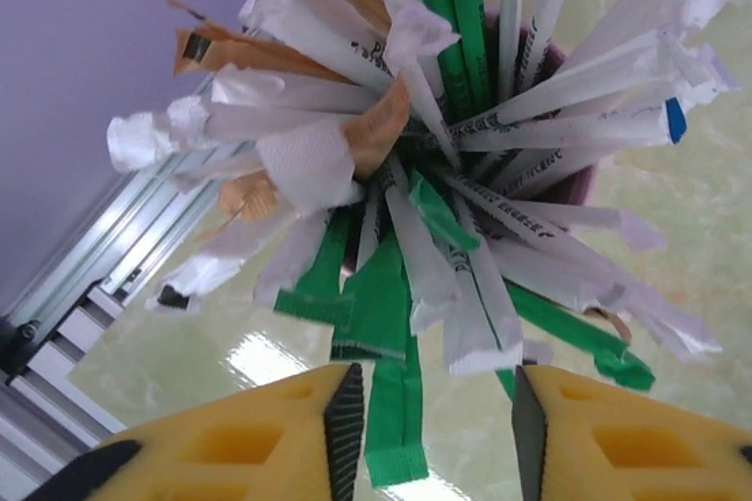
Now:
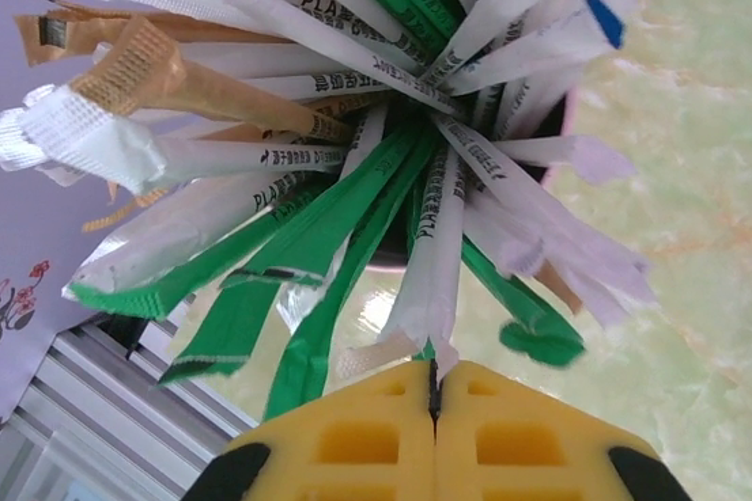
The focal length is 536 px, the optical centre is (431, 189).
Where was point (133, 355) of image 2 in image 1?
[17, 379]
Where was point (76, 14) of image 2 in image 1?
[214, 33]
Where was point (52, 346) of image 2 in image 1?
out of view
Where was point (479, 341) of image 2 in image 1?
hidden
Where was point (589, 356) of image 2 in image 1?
hidden
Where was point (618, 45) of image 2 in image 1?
[679, 142]
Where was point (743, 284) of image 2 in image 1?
[651, 340]
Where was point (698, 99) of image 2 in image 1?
[630, 178]
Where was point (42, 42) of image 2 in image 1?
[184, 55]
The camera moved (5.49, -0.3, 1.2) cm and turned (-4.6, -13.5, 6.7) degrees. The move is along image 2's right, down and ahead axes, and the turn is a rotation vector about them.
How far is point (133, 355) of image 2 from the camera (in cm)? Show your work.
Match in image 1: (17, 379)
Lens distortion: small
Corrected for the turn = (17, 379) rotated by (4.6, 13.5, -6.7) degrees = (215, 344)
Shift in x = 215 - 133 = 82 px
Pixels from centre = 215 - 431 = -216 px
Depth = (focal length × move right - pixels from centre × move ahead) / shift = (536 × 5.49 - (-216) × 1.2) / 82 = (2942.64 - (-259.2)) / 82 = 3201.84 / 82 = 39.0 cm
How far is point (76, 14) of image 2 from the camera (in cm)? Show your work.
Match in image 1: (214, 33)
Lens distortion: small
Corrected for the turn = (214, 33) rotated by (4.6, 13.5, -6.7) degrees = (329, 16)
Shift in x = 329 - 76 = 253 px
Pixels from centre = 329 - 431 = -102 px
Depth = (focal length × move right - pixels from centre × move ahead) / shift = (536 × 5.49 - (-102) × 1.2) / 253 = (2942.64 - (-122.4)) / 253 = 3065.04 / 253 = 12.1 cm
